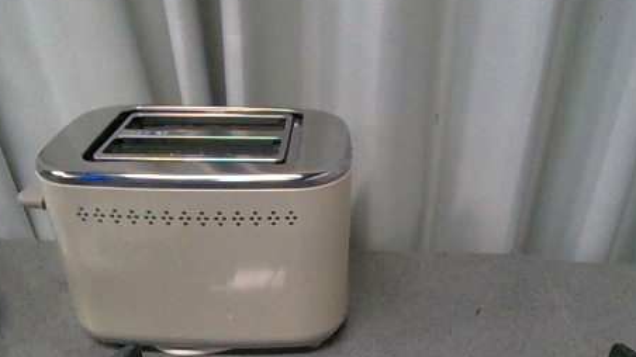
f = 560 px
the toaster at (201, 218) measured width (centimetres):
23.6
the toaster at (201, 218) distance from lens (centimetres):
42.6
